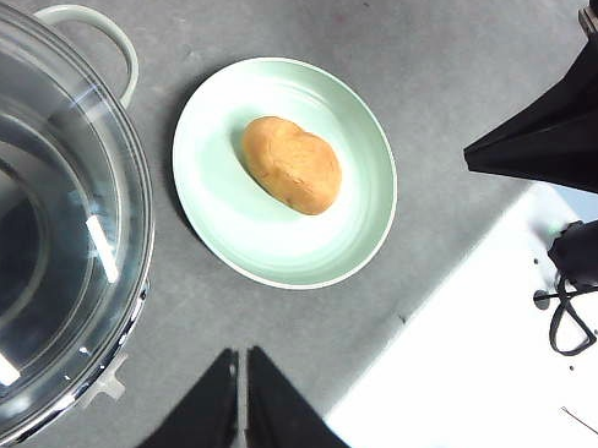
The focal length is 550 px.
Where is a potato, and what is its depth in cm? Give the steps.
Location: (291, 163)
Opposite edges: (241, 136), (339, 191)
Apparent size = √((339 − 241)² + (191 − 136)²) = 112 px
True size ≈ 9.3 cm
Depth = focal length × true size ÷ apparent size = 550 × 9.3 ÷ 112 = 45.7 cm
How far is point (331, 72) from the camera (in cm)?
53.8
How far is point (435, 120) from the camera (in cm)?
56.3
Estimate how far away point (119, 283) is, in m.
0.294
